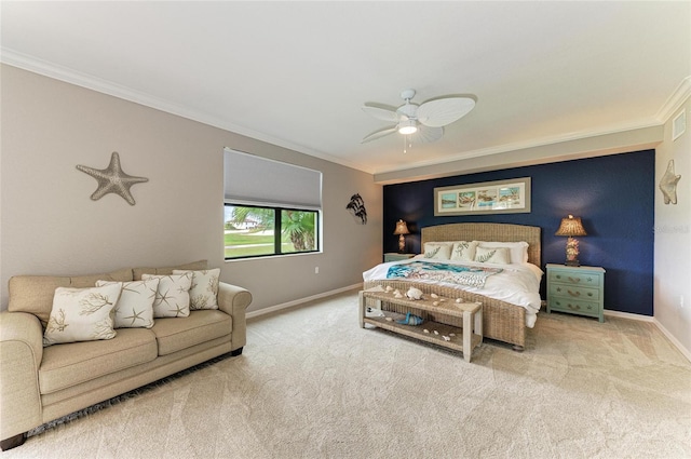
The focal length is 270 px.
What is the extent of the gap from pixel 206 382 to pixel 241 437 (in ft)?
2.49

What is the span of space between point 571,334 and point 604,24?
121 inches

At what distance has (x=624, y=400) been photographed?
1.96m

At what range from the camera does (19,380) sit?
1.58 meters

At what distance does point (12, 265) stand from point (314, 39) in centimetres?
296

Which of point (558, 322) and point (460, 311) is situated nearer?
point (460, 311)

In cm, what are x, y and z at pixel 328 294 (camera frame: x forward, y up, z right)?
(502, -120, -31)

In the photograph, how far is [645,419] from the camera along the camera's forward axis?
1767 millimetres

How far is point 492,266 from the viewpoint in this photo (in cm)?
395

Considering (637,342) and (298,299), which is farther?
(298,299)

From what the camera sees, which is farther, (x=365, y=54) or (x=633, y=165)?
(x=633, y=165)

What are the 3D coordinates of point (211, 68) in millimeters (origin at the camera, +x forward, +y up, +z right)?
(2322, 1375, -1149)

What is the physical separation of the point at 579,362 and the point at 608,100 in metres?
2.65

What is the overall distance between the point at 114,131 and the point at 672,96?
5.54 m

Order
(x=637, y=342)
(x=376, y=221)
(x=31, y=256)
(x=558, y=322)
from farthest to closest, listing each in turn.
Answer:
(x=376, y=221), (x=558, y=322), (x=637, y=342), (x=31, y=256)

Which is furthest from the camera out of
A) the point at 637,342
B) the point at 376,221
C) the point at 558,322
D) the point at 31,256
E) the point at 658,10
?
the point at 376,221

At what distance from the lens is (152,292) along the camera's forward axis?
2.34 m

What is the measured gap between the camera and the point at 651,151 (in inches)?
141

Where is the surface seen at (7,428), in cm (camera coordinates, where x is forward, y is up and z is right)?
(155, -113, -193)

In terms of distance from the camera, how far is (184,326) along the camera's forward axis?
2.30 meters

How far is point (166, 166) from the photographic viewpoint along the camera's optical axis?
302cm

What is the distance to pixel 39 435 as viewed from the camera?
167cm

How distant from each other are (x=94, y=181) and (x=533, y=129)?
5.07m
